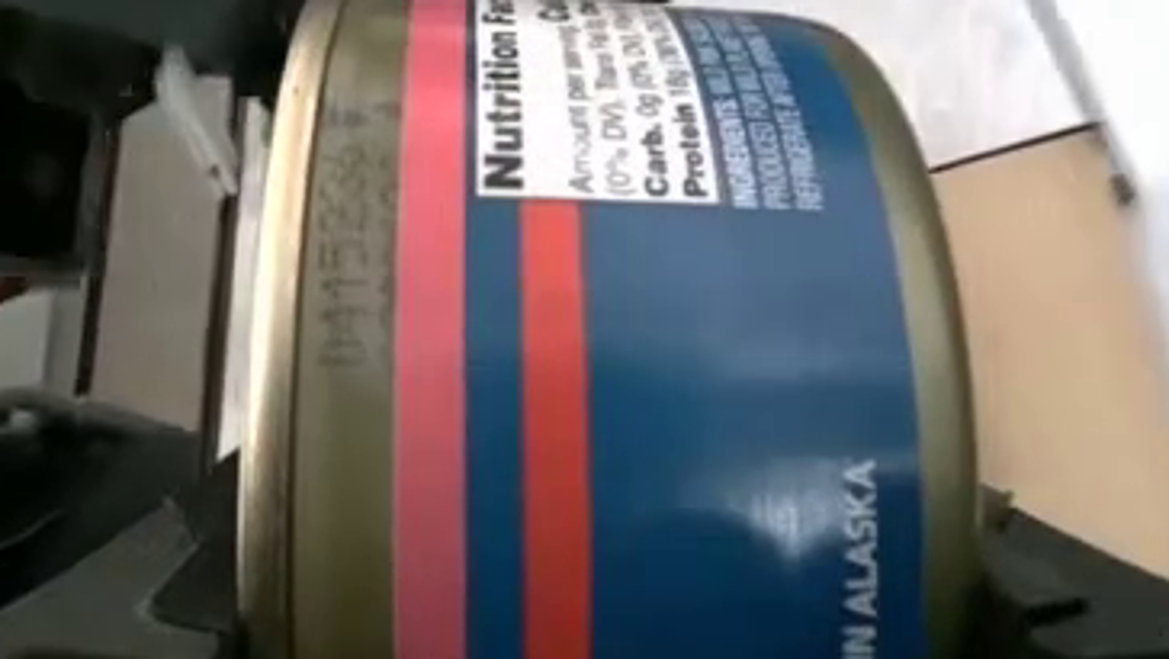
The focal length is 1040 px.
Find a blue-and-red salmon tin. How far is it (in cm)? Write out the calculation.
Location: (602, 416)
Opposite edges: (252, 398), (968, 398)
Size in pixels = 968 - 252 = 716 px
Real size ~ 4.3 cm
Depth = focal length * real size / size in pixels = 1040 * 4.3 / 716 = 6.2 cm
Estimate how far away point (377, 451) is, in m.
0.059
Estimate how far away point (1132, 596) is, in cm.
6.2
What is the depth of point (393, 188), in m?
0.066
